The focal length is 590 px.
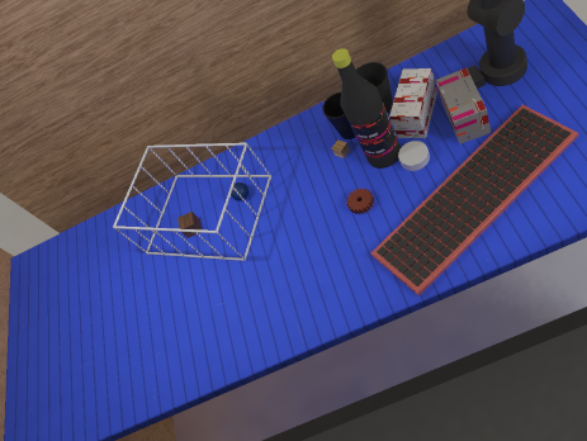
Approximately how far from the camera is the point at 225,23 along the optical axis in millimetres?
1456

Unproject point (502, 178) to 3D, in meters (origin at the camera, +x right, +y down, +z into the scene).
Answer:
(0.398, -0.081, 1.124)

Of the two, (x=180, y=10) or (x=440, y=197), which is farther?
(x=180, y=10)

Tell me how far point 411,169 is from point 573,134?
0.31m

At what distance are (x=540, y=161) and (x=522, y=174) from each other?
0.134 ft

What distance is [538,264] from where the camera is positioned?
5.834 ft

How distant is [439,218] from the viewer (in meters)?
1.13

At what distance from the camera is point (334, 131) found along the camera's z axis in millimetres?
1367

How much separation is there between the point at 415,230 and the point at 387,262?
0.275 ft

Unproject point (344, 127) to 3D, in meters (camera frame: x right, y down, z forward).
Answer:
(0.111, -0.203, 1.291)

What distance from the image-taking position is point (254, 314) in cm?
120.3

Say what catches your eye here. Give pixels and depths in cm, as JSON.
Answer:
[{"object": "box", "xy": [413, 103], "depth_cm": 121.9}, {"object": "cylinder", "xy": [413, 155], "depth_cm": 122.1}, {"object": "gear", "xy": [360, 200], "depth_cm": 124.1}, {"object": "bottle", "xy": [367, 114], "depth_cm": 112.0}]

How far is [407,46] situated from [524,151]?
25.32 inches

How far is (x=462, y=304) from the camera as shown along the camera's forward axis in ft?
5.93

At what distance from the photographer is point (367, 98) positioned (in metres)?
1.10

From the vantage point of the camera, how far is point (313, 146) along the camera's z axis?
1367mm

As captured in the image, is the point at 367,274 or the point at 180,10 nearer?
the point at 367,274
